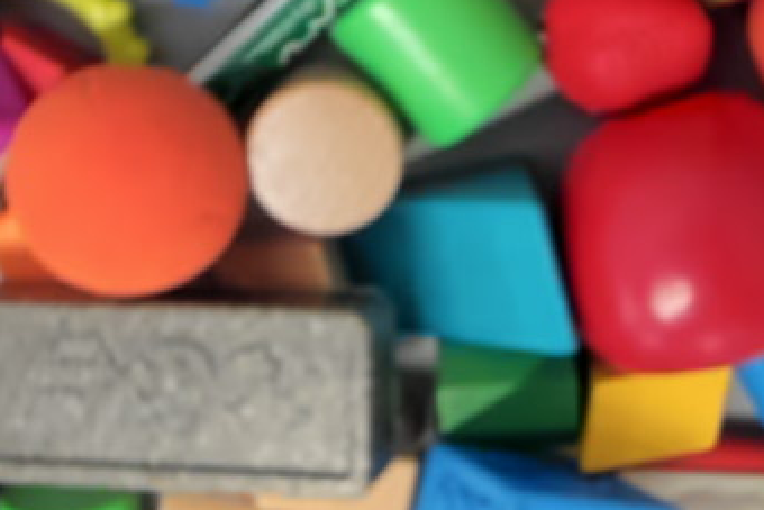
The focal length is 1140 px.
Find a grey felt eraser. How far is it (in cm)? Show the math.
Position in the image: (61, 387)
Opposite edges: (157, 491), (160, 300)
Size in pixels = √((160 − 157)² + (491 − 300)²) = 191 px
Actual size ≈ 5.2 cm
Distance = focal length × actual size / size in pixels = 1140 × 5.2 / 191 = 31.0 cm
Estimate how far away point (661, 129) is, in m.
0.30
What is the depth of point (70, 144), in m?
0.28
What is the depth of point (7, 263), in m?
0.33
